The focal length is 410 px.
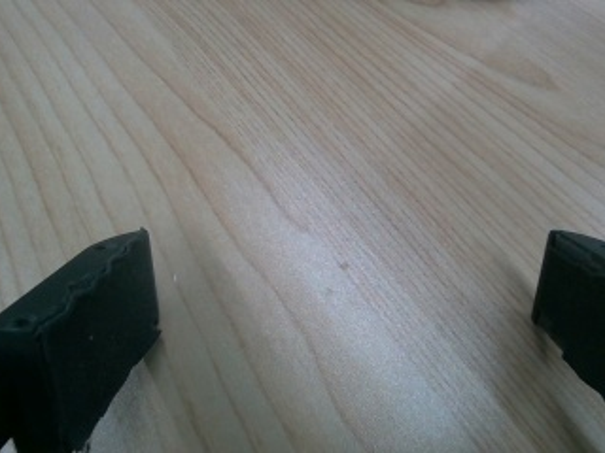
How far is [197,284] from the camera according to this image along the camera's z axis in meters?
0.101

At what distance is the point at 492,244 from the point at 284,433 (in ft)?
0.223

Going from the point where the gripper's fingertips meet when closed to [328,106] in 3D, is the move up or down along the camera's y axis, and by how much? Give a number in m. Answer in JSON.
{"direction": "up", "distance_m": 0.044}

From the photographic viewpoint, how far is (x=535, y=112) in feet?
0.407

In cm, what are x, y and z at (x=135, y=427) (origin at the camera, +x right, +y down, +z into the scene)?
(-3.5, 4.3, 8.7)

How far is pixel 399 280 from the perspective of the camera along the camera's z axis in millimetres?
101

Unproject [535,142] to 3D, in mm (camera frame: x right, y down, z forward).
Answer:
(69, -25, 119)

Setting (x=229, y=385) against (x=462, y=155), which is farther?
(x=462, y=155)

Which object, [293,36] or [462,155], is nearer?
[462,155]

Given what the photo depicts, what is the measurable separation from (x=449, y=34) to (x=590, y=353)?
0.373 feet

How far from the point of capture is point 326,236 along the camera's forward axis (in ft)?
0.349

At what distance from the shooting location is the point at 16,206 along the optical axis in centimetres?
11.2

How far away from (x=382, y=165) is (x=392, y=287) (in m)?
0.036

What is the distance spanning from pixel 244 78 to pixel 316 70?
0.023 meters

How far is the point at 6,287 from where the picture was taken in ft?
0.334

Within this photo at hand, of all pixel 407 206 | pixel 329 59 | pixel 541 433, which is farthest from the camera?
pixel 329 59

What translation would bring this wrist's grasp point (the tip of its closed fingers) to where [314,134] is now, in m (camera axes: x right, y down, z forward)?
(-0.007, -0.034, 0.009)

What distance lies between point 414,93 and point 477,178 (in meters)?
0.035

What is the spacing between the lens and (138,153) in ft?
0.392

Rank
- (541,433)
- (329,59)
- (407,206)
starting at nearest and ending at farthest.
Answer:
(541,433) → (407,206) → (329,59)

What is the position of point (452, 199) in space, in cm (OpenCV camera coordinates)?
(4.1, -0.7, 11.1)

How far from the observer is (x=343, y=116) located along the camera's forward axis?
12.5 centimetres

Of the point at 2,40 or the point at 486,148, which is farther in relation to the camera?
the point at 2,40

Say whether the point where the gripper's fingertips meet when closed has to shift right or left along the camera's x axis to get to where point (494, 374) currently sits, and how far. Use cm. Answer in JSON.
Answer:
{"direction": "right", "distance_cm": 3.2}

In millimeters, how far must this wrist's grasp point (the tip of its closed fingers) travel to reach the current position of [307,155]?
29

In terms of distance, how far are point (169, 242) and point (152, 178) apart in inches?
0.84

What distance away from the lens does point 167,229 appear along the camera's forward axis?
0.355ft
